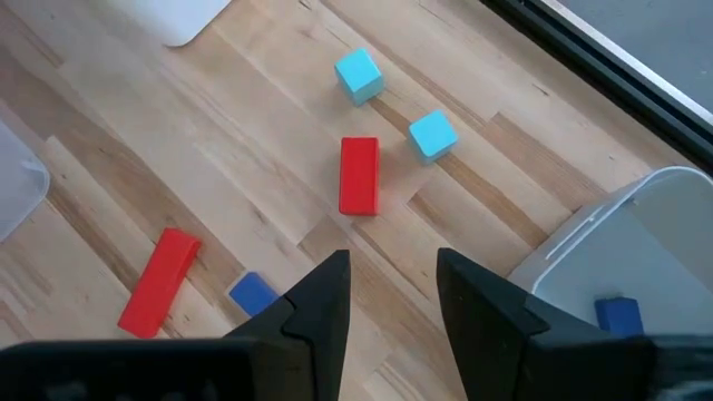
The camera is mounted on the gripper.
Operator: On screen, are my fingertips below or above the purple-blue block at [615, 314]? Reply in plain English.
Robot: The fingertips appear above the purple-blue block at [615, 314] in the 2D image.
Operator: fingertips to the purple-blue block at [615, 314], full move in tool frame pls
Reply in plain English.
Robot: Measured from the fingertips in the gripper frame, the purple-blue block at [615, 314] lies 0.182 m right, 0.121 m down and 0.130 m forward.
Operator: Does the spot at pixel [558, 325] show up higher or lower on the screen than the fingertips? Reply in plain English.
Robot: In the picture, the spot at pixel [558, 325] appears lower than the fingertips.
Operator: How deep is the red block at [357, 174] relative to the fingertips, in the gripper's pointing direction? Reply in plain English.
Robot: The remaining forward travel before the fingers are even with the red block at [357, 174] is 0.180 m.
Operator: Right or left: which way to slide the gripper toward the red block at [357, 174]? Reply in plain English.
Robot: Relative to the end effector, the red block at [357, 174] falls on the left.
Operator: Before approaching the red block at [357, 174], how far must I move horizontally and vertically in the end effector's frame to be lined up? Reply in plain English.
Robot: Aligning the claw with the red block at [357, 174] in the gripper's own frame takes 0.016 m left and 0.024 m down.
